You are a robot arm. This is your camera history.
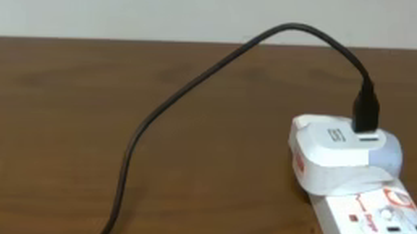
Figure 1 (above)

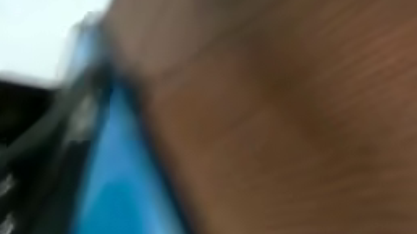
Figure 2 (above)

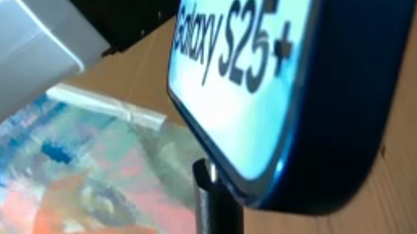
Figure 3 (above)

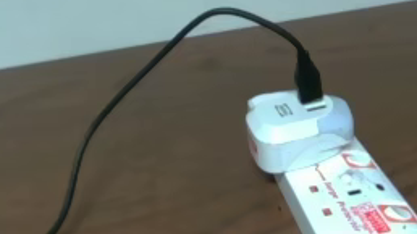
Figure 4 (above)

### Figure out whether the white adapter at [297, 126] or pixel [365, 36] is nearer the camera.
white adapter at [297, 126]

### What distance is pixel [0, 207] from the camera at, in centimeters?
38.7

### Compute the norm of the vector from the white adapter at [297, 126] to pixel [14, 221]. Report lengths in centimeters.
21.0

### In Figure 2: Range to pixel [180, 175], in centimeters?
58.9

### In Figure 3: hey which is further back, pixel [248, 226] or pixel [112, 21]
pixel [248, 226]

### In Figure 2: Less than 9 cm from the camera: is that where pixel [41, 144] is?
no

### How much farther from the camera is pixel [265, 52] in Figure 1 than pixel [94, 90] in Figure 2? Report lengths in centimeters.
43.5

